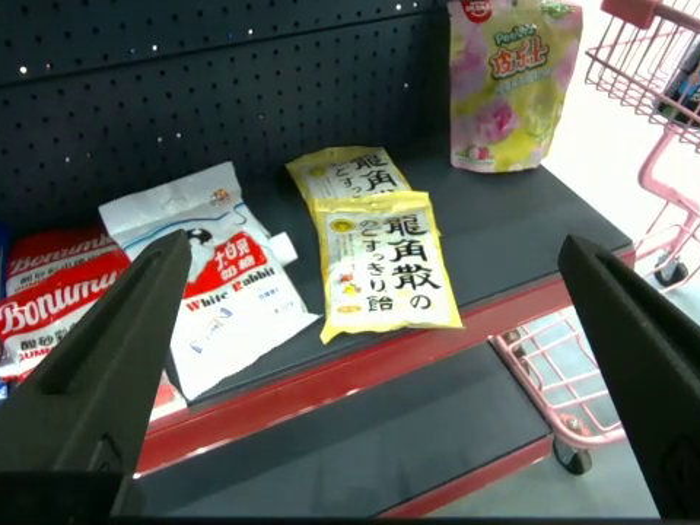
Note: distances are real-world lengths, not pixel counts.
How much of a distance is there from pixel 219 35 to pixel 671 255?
3.568ft

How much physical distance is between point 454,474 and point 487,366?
20.6 cm

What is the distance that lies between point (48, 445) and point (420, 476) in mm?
752

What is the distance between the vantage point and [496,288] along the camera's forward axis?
1.633 ft

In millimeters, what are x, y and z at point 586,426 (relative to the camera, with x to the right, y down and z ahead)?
(404, 281, 816)

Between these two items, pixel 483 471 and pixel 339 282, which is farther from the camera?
pixel 483 471

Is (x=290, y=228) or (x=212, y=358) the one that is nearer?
(x=212, y=358)

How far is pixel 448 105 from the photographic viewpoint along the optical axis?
26.08 inches

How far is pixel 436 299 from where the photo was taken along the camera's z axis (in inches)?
17.91

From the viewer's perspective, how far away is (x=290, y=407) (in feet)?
1.414

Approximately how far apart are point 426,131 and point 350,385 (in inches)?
15.62

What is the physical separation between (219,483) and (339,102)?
57.8cm

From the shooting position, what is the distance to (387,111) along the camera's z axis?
2.086 feet

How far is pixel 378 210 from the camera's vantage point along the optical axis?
54.4 centimetres

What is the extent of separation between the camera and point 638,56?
0.556 meters

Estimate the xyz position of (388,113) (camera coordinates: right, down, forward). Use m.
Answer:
(0.051, -0.197, 0.639)

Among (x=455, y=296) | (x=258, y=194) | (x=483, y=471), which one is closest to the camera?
(x=455, y=296)

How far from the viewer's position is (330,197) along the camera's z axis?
0.558 metres

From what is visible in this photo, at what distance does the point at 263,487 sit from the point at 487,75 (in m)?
0.652

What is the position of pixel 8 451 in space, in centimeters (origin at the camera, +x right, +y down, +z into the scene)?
(-4.9, 2.7, 6.6)

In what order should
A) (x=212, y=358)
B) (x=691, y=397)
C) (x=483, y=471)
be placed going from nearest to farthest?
1. (x=691, y=397)
2. (x=212, y=358)
3. (x=483, y=471)

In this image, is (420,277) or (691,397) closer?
(691,397)

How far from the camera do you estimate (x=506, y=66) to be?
56.7 centimetres
